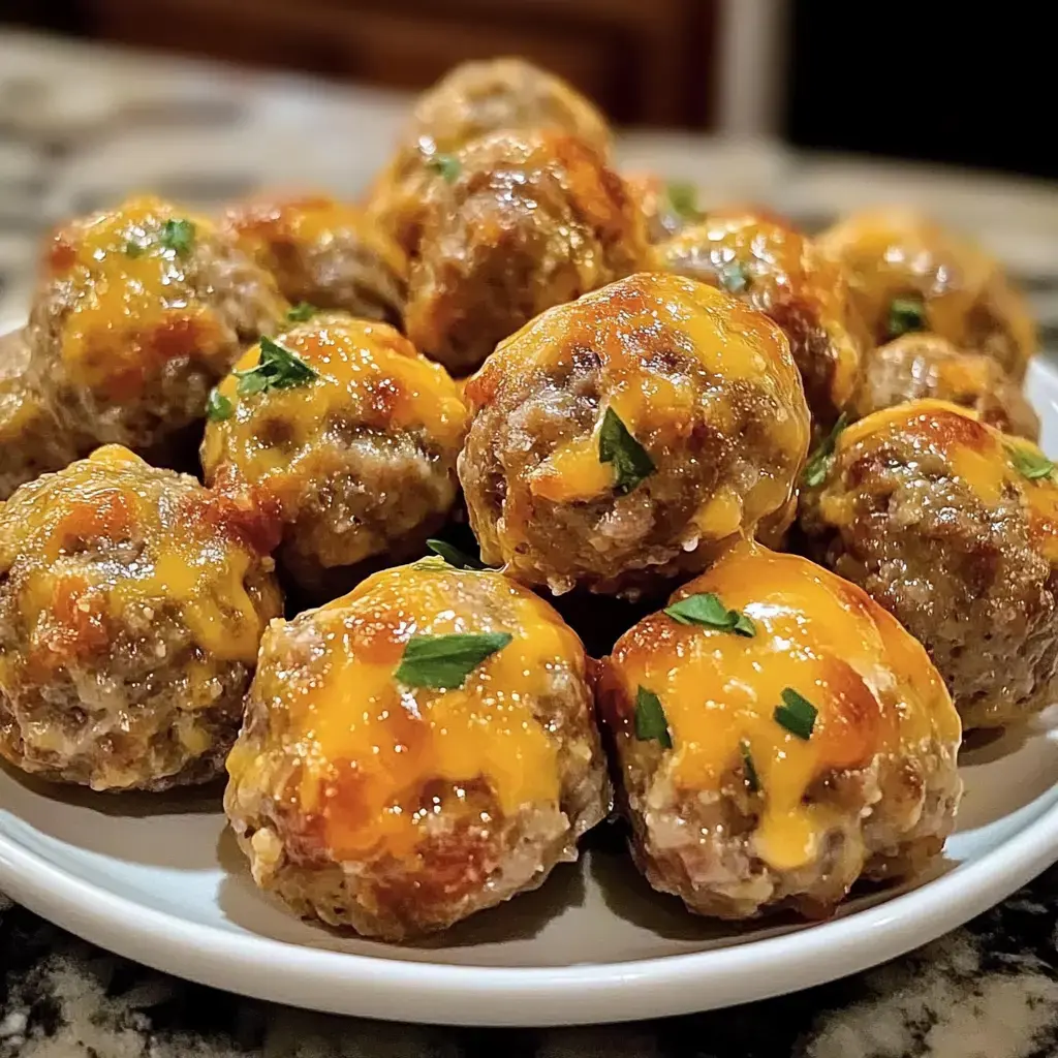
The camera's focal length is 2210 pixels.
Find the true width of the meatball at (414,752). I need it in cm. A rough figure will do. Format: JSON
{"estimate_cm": 4}
